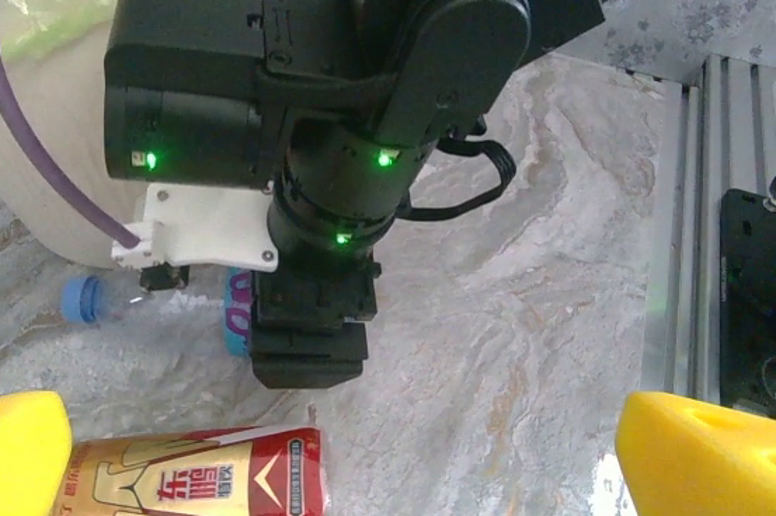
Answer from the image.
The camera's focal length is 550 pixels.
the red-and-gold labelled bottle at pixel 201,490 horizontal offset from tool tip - 68 millimetres left.
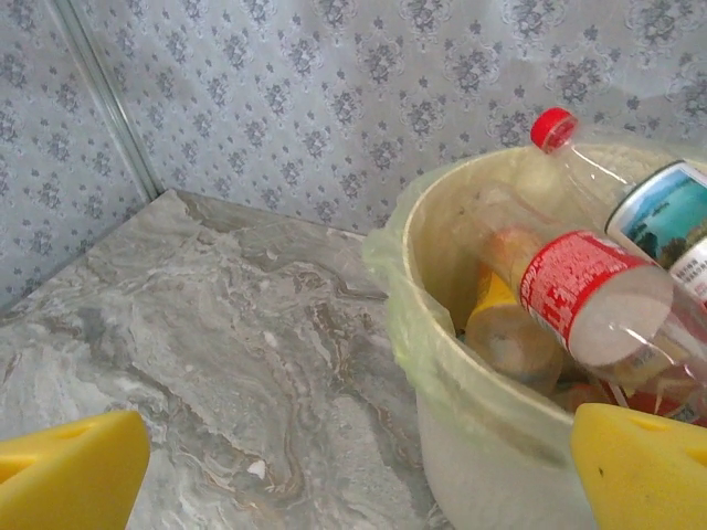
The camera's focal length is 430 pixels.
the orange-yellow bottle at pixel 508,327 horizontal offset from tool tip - 103 millimetres right.
